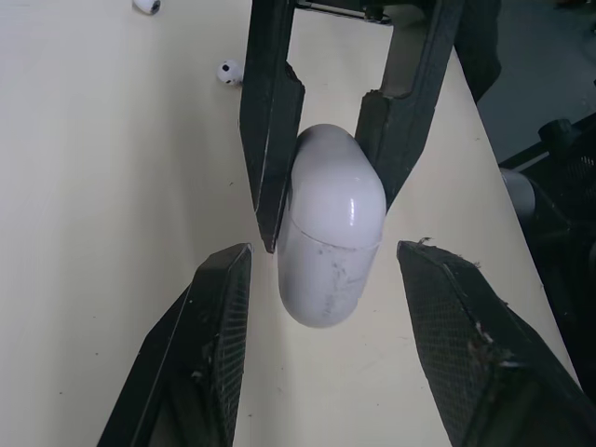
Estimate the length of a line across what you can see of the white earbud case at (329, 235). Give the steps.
Physical size ≈ 5.0 cm
Edges: (311, 327), (351, 135)
Size in pixels = sqrt((351 - 311)^2 + (327 - 135)^2) = 196 px
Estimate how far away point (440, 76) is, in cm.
8.9
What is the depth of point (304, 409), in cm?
16.8
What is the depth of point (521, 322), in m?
0.063
